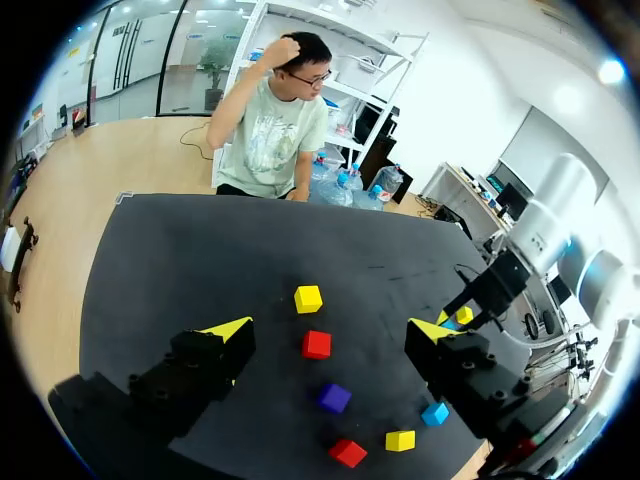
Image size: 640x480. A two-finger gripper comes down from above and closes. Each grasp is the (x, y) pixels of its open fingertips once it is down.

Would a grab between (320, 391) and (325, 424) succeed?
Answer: No

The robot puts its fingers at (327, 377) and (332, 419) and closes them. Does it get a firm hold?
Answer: Yes

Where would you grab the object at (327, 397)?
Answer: [[311, 388], [345, 408]]

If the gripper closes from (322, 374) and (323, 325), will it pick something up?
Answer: Yes

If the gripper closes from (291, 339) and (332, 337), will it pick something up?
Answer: Yes

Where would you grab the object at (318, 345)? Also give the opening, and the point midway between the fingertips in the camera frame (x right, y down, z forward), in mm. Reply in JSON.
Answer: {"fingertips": [[289, 353], [335, 341]], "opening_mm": 71, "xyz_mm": [-21, 140, 261]}

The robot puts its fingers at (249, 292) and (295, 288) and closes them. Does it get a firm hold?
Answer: No

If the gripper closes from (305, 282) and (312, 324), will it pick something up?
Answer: Yes

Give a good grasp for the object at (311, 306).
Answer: [[282, 304], [325, 296]]

